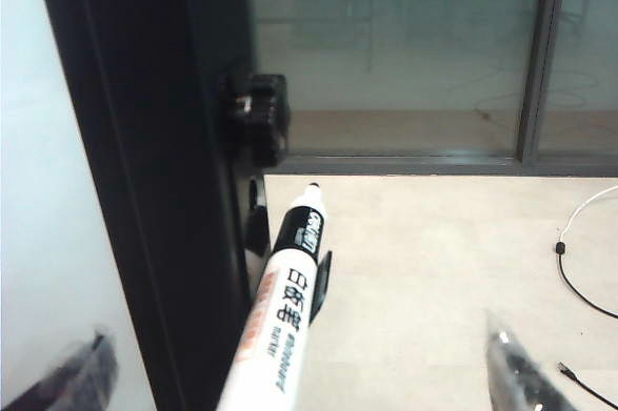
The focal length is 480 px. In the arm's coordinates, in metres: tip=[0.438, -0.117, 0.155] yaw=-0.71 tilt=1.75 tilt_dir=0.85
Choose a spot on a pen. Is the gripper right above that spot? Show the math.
Pen: pixel (279, 317)
Spot straight below the gripper: (300, 383)
Offset right in the picture ≈ -0.007 m
Offset up in the picture ≈ 0.017 m
Picture right, in the arm's axes = (cos(yaw), sin(yaw)) = (cos(-0.71), sin(-0.71)) = (0.758, -0.652)
Picture up, in the arm's axes = (-sin(yaw), cos(yaw)) = (0.652, 0.758)
Move = offset right * picture right + offset up * picture up = -0.007 * (0.758, -0.652) + 0.017 * (0.652, 0.758) = (0.006, 0.017) m
Goal = tip + move = (0.438, -0.117) + (0.006, 0.017) = (0.444, -0.100) m
Distance to move = sqrt(0.006^2 + 0.017^2) = 0.018 m
Lined up (within 0.02 m)? 0.018 < 0.02, so yes
